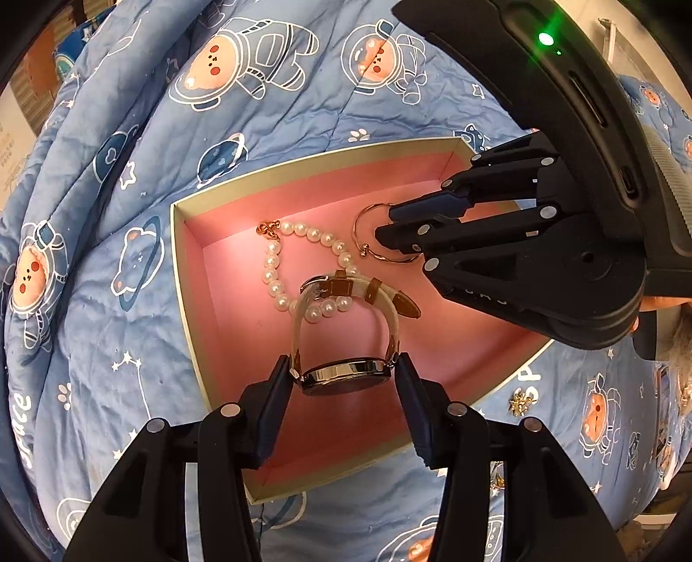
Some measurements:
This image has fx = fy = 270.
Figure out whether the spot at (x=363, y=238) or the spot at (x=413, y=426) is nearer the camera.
spot at (x=413, y=426)
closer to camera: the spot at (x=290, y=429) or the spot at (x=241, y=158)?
spot at (x=290, y=429)
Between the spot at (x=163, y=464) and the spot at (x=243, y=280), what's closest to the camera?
spot at (x=163, y=464)
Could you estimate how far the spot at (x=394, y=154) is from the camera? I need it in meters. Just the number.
0.157
